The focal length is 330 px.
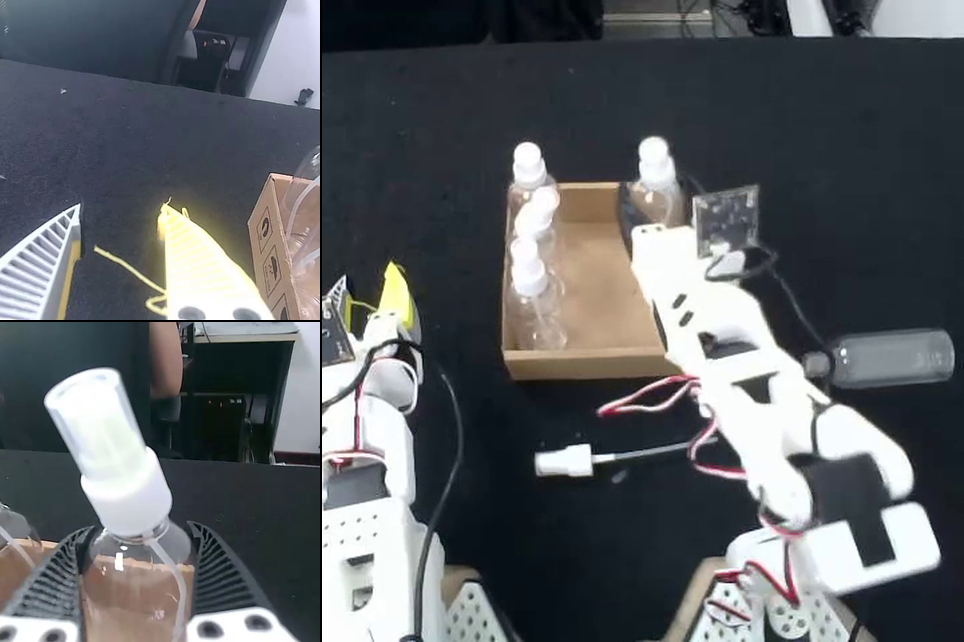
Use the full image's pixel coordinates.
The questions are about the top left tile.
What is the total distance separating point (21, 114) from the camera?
32.4cm

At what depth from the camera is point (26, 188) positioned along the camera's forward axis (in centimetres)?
24.7

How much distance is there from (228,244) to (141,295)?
3.00 inches

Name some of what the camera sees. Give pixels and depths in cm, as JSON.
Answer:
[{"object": "black table", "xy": [42, 119], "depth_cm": 32.2}]

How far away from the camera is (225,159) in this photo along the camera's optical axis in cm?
31.9

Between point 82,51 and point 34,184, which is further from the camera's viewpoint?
point 82,51

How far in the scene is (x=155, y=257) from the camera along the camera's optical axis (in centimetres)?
22.7

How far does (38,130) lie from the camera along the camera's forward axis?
1.009ft

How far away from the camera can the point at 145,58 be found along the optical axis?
60.0 centimetres

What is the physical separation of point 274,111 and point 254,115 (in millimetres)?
28

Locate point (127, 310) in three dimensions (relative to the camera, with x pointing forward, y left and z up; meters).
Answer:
(0.196, 0.019, -0.088)

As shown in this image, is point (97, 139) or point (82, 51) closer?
point (97, 139)

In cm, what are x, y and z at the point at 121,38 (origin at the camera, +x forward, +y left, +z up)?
(57.4, 6.5, 21.0)

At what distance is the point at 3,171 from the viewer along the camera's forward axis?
0.260m

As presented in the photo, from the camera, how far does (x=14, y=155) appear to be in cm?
27.6

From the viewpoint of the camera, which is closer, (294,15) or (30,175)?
(30,175)

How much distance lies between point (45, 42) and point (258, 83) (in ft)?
3.653

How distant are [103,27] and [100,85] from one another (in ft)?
0.722
